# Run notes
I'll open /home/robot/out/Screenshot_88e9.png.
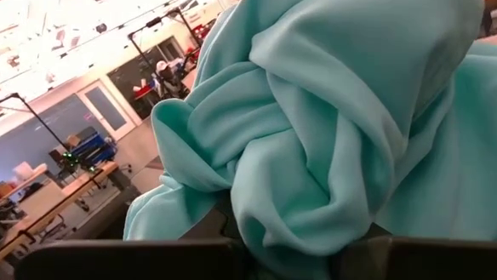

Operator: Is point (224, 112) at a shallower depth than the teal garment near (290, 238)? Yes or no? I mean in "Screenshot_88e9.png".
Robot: No
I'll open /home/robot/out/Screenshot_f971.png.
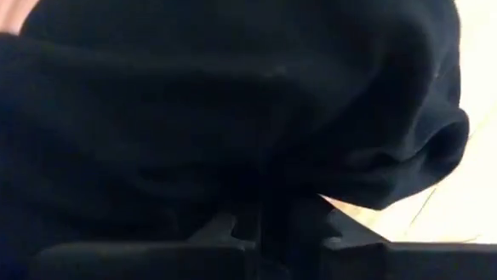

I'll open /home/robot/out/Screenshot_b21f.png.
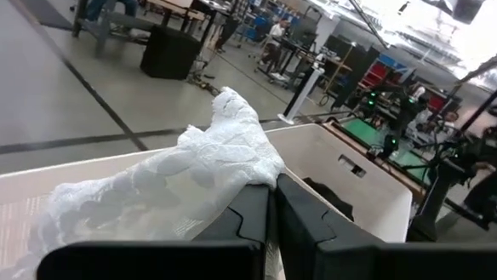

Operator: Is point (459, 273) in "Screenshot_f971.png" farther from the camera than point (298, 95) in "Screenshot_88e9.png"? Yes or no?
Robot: No
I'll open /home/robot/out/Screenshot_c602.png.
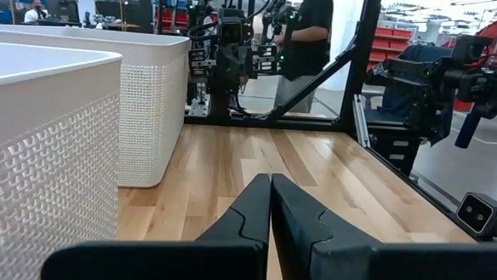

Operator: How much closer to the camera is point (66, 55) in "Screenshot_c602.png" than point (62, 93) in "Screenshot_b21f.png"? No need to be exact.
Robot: 2.08m
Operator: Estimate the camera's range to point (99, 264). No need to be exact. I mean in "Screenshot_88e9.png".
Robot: About 0.03m
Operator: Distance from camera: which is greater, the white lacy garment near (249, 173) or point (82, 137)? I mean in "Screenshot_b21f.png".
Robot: Point (82, 137)
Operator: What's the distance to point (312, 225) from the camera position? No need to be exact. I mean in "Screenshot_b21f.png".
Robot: About 0.07m
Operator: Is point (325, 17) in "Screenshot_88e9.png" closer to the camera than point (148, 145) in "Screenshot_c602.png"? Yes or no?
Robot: Yes
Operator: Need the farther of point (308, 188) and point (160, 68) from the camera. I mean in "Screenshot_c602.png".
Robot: Point (308, 188)
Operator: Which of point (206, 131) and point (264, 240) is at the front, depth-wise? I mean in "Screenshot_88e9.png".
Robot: Point (264, 240)
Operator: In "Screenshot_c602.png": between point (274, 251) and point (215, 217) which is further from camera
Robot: Point (215, 217)
